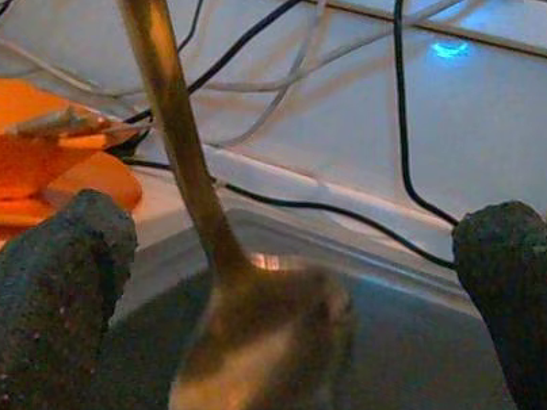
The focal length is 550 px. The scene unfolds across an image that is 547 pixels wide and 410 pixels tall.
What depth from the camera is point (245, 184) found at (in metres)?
0.537

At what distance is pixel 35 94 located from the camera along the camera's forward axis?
441 millimetres

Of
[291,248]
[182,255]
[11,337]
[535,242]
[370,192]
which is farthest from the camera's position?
[370,192]

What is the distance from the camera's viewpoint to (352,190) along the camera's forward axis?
1.702 ft

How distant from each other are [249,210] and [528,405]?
40.9 cm

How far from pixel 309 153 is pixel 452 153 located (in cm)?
13.1

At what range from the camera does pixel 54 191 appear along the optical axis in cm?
38.2

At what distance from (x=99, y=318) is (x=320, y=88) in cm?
44.1

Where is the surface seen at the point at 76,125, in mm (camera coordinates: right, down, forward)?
(-102, -41, 276)

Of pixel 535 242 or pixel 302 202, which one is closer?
pixel 535 242

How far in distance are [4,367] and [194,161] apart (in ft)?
0.181

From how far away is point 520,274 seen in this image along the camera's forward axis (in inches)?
3.32

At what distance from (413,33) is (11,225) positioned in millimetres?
353

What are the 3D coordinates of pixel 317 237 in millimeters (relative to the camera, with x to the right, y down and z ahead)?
(37, 27, 463)

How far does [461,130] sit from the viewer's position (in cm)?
47.5

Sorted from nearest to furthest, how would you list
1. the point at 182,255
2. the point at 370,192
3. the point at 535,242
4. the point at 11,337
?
the point at 11,337 → the point at 535,242 → the point at 182,255 → the point at 370,192

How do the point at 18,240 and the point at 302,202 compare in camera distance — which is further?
the point at 302,202

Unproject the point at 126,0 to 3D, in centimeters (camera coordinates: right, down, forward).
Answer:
(-2.3, -3.2, 8.4)

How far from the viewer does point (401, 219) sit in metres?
0.496

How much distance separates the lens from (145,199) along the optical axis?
44.5cm

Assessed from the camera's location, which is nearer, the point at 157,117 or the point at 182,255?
the point at 157,117

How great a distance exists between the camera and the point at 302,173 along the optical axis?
0.530m

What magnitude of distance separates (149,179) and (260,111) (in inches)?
4.91
